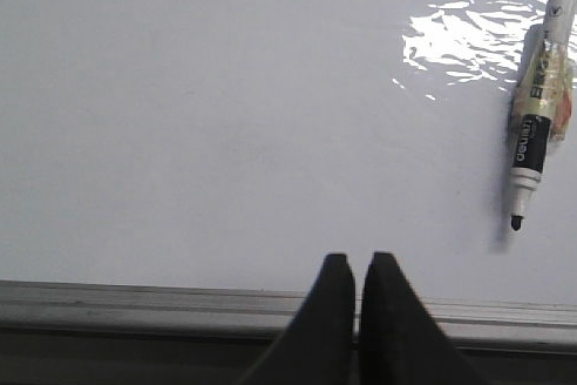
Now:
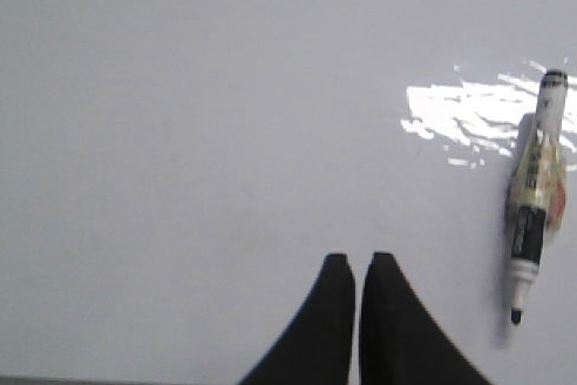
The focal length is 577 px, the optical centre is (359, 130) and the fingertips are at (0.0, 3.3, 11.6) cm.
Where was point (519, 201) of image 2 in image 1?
[523, 111]
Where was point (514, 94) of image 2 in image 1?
[519, 10]
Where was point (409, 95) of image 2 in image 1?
[409, 11]
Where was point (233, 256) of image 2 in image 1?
[230, 166]
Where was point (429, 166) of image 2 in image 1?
[430, 79]
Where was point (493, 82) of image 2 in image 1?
out of view
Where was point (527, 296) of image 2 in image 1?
[528, 202]
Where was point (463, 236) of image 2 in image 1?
[464, 146]
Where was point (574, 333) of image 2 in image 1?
[574, 238]
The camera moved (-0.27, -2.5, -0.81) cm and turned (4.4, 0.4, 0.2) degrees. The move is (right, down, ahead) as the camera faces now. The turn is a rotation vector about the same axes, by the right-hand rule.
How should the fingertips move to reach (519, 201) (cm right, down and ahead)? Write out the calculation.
Same point in image 1: (523, 111)
Lens distortion: small
Without the rotation = (523, 111) rotated by (-4.4, -0.4, -0.2) degrees = (519, 155)
Disparity in y = 155 − 201 = -46 px
Pixels from centre = 155 − 130 = 25 px
Depth = (focal length × move down − pixels from centre × move ahead) / disparity = (577 × (-2.5) − 25 × (-0.81)) / (-46) = (-1442.5 − (-20.25)) / (-46) = -1422.25 / (-46) = 30.9 cm
Right of the camera = (x − centre x) × depth / focal length = (519 − 359) × 30.9 / 577 = 8.6 cm
Down from the camera = (y − centre y) × depth / focal length = (201 − 130) × 30.9 / 577 = 3.8 cm
Offset = (right, down, depth) − fingertips = (8.6, 3.8, 30.9) − (0.0, 3.3, 11.6) = (8.6, 0.5, 19.3) cm
Would closing now pinch that exact spot? no
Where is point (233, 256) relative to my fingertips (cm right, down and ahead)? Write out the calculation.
Same point in image 1: (230, 166)
Lens distortion: small
Without the rotation = (230, 166) rotated by (-4.4, -0.4, -0.2) degrees = (225, 211)
Disparity in y = 211 − 256 = -45 px
Pixels from centre = 211 − 130 = 81 px
Depth = (focal length × move down − pixels from centre × move ahead) / disparity = (577 × (-2.5) − 81 × (-0.81)) / (-45) = (-1442.5 − (-65.61)) / (-45) = -1376.89 / (-45) = 30.6 cm
Right of the camera = (x − centre x) × depth / focal length = (233 − 359) × 30.6 / 577 = -6.7 cm
Down from the camera = (y − centre y) × depth / focal length = (256 − 130) × 30.6 / 577 = 6.7 cm
Offset = (right, down, depth) − fingertips = (-6.7, 6.7, 30.6) − (0.0, 3.3, 11.6) = (-6.7, 3.4, 19.0) cm
Would closing now pinch that exact spot? no
